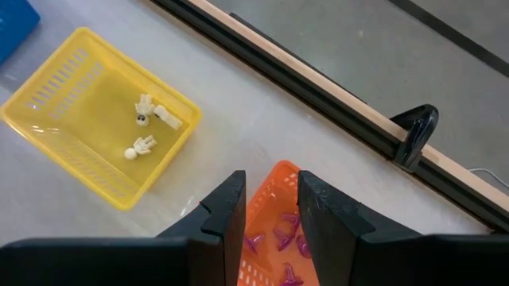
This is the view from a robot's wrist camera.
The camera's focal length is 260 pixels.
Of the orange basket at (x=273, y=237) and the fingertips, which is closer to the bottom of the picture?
The orange basket at (x=273, y=237)
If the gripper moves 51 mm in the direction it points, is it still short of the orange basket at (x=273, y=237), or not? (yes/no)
Yes
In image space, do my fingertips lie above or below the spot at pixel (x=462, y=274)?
Above
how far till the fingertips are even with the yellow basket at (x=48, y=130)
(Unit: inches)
6 in
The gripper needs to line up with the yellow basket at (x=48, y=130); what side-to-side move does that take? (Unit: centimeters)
Left 22 cm
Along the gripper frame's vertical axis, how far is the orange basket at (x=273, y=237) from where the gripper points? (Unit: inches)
Down 5 in
